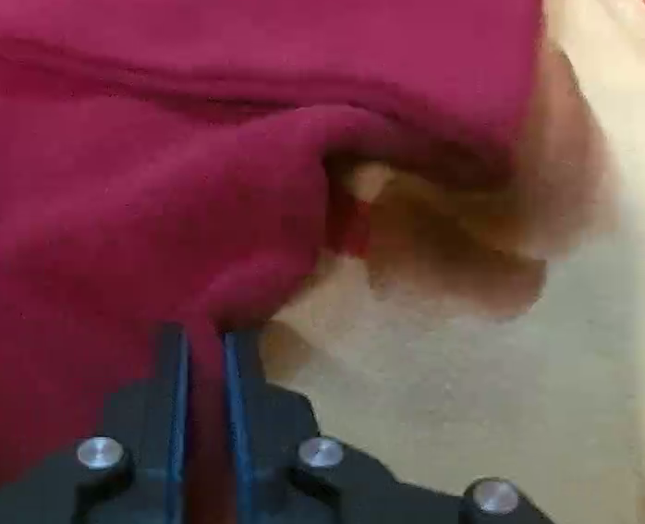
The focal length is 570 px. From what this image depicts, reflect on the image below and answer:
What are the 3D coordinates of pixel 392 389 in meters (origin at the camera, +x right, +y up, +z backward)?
(0.018, -0.031, -0.135)

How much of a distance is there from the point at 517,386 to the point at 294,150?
8.1 centimetres

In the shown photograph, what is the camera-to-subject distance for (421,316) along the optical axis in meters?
0.142

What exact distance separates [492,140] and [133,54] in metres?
0.111

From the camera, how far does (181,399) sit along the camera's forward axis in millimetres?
97

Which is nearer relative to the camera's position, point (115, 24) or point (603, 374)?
point (603, 374)

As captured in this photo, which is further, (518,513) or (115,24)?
(115,24)

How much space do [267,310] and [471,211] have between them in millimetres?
63

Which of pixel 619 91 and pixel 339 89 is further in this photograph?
pixel 619 91

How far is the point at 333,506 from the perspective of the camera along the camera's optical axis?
0.256ft

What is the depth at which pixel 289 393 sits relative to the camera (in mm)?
102

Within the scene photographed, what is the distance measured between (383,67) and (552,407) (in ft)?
0.317

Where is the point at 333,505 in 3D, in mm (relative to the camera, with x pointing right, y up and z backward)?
(3, -36, -78)

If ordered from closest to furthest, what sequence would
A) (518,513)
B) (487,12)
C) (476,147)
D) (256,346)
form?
1. (518,513)
2. (256,346)
3. (476,147)
4. (487,12)

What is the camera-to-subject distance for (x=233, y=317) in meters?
0.137

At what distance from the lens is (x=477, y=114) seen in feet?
0.440

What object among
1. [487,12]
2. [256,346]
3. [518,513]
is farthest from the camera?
[487,12]

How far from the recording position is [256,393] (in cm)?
10.1

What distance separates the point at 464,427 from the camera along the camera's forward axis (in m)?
0.130

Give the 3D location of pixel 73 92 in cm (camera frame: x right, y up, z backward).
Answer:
(-8.1, 5.5, -16.7)

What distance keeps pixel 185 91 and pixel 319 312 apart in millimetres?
76

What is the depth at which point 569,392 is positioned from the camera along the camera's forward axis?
13.3 cm
